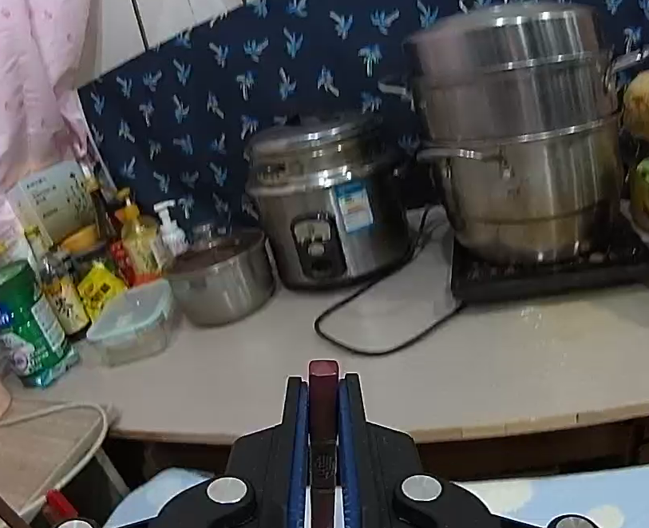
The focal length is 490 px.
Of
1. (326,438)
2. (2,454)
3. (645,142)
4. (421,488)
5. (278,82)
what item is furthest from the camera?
(278,82)

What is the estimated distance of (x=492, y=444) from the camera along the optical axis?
46.1 cm

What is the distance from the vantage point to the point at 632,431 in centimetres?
54.3

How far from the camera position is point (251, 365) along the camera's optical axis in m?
0.66

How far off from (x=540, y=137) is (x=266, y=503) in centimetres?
53.7

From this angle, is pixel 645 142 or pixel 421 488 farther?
pixel 645 142

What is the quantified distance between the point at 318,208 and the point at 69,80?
78.0 cm

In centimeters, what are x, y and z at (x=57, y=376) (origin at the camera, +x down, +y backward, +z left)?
(19.7, -76.9, 47.1)

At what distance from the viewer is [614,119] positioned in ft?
1.73

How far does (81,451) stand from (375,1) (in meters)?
0.87

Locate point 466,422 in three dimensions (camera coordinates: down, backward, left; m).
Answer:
(0.154, -0.451, -0.138)

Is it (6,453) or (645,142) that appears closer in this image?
(6,453)

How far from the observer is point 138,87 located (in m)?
1.03

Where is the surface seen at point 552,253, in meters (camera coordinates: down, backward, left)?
(-0.014, -0.583, -0.289)

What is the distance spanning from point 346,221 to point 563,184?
325mm

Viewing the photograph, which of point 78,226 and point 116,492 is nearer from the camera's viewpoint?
point 116,492

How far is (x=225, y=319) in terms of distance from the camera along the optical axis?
0.80 metres

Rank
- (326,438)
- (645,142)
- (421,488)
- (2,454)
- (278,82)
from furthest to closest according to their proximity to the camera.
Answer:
(278,82)
(645,142)
(2,454)
(326,438)
(421,488)

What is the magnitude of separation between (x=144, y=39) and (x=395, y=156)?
29.17 inches

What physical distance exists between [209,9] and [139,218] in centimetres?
50.6

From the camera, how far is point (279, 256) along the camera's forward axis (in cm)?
80.9

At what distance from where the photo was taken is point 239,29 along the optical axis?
0.91 metres

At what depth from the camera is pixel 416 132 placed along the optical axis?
92.5cm
